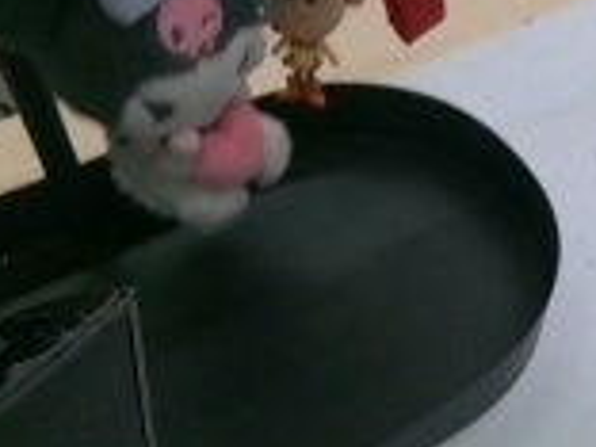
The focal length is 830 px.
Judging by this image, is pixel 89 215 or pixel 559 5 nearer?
pixel 89 215

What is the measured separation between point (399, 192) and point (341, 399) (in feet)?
0.317

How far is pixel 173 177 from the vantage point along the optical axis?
0.270m

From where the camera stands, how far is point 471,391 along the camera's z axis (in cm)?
25.5

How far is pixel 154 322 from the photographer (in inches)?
12.23

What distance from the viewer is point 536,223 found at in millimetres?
304

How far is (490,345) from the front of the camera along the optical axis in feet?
0.953

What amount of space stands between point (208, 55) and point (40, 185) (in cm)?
10.4

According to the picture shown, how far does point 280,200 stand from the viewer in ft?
1.123

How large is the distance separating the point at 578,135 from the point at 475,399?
154 millimetres

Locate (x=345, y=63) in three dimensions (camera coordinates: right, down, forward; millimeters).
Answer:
(24, -76, 405)

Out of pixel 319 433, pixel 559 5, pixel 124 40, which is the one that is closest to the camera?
pixel 124 40

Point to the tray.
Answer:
(494, 334)

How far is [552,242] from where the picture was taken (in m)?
0.290

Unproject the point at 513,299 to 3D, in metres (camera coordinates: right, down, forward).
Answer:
(0.081, 0.028, 0.302)

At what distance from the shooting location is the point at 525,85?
38.2 centimetres

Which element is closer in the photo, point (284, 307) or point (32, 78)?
point (32, 78)

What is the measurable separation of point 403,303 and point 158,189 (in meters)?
0.096
